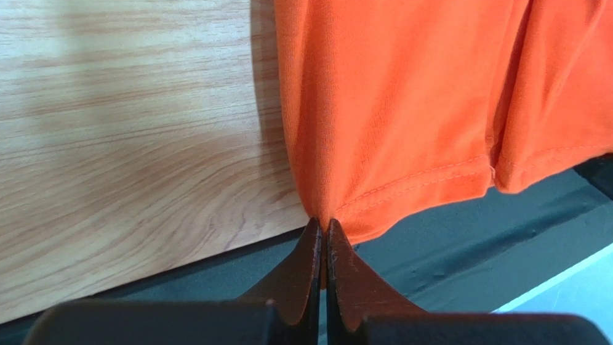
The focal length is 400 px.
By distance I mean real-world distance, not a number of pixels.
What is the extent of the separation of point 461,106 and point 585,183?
163mm

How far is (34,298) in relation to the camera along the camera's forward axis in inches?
5.07

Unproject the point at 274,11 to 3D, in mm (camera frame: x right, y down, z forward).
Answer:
(-10, -50, 126)

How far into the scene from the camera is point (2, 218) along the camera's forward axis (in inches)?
4.56

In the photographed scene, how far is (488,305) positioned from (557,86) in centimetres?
15.8

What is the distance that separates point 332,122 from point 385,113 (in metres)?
0.027

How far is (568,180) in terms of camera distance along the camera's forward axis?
0.842 feet

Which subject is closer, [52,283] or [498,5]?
[52,283]

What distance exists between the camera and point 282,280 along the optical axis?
0.289ft

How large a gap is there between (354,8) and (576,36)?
119 millimetres

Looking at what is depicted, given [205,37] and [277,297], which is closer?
[277,297]

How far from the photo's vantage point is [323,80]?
13.4cm

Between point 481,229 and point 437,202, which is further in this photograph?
point 481,229

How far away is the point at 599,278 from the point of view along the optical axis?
355mm

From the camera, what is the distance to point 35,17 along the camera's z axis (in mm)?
101

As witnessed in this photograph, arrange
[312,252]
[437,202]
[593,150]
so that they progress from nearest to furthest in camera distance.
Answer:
[312,252] < [437,202] < [593,150]

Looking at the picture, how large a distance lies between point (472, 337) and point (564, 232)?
308 mm

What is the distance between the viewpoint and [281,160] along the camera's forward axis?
0.496ft

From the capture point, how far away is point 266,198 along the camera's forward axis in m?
0.155

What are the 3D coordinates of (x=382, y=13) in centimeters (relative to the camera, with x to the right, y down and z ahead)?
(2.7, -5.6, 14.1)

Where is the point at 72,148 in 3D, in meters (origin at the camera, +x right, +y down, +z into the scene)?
(-0.067, -0.007, 0.117)

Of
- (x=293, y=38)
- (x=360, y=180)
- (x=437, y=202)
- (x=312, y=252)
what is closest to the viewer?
(x=312, y=252)

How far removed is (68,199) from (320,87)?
8.5 cm
